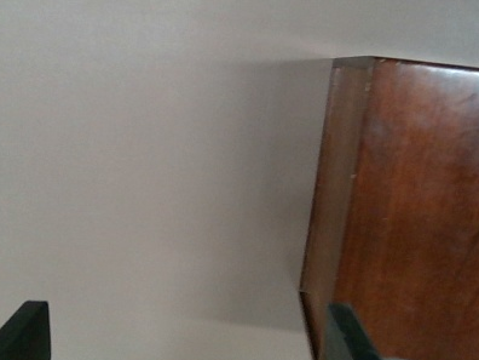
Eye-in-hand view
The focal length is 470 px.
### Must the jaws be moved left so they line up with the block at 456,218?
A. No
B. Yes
A. No

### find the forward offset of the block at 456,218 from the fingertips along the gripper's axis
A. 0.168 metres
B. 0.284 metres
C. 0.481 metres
B. 0.284 metres

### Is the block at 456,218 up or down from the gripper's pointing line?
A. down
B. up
A. down

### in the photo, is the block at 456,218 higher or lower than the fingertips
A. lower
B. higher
B. higher

